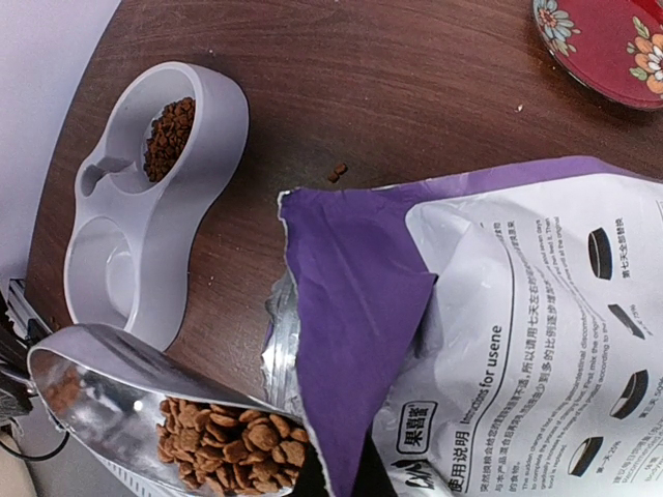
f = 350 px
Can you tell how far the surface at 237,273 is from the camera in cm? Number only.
29.3

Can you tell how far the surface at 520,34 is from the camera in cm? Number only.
23.4

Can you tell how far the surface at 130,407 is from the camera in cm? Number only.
10.6

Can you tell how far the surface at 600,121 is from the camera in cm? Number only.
21.3

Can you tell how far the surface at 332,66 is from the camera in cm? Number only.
28.1

